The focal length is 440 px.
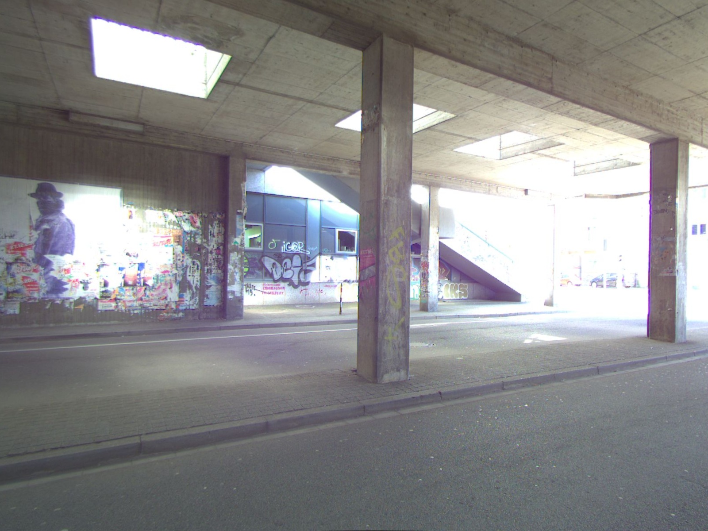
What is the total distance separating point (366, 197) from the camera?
534cm

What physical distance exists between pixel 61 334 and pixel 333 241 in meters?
10.2

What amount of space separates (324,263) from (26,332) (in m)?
10.2

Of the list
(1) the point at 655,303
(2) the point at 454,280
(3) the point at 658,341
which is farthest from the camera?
(2) the point at 454,280

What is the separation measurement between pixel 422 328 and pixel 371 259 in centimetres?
587

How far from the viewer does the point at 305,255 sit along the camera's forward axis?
17.6 m

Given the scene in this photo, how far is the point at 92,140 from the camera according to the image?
11112 millimetres

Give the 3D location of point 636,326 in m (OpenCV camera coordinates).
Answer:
(7.43, 1.55, 11.08)

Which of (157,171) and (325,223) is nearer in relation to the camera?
(157,171)

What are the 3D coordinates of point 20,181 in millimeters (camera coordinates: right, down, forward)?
(-7641, -1850, 10445)

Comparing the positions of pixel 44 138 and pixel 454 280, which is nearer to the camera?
pixel 44 138

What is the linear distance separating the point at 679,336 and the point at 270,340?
8.50m

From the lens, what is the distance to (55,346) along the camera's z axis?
26.9 ft

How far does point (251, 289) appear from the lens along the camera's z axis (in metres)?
16.5

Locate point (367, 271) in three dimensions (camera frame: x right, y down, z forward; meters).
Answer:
(0.17, 0.07, 5.32)

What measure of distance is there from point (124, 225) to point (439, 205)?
10.7m

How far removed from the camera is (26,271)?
34.4 ft

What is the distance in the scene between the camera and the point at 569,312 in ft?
51.6

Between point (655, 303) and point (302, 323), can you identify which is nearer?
point (655, 303)

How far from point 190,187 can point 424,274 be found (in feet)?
27.1

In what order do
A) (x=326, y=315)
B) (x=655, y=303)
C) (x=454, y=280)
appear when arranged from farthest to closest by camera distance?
(x=454, y=280), (x=326, y=315), (x=655, y=303)

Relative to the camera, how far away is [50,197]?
35.1 feet

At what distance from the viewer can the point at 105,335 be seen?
972 centimetres
